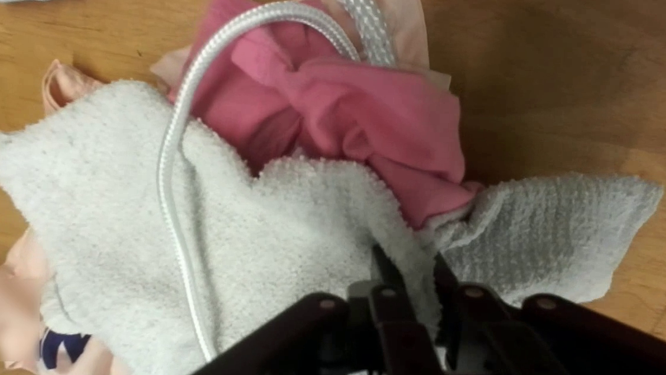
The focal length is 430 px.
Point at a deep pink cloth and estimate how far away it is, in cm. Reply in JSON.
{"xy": [288, 96], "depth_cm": 18.2}
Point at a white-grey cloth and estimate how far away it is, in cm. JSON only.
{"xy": [282, 228], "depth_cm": 17.9}
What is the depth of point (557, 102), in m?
0.227
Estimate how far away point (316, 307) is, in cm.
11.8
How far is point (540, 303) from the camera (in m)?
0.121
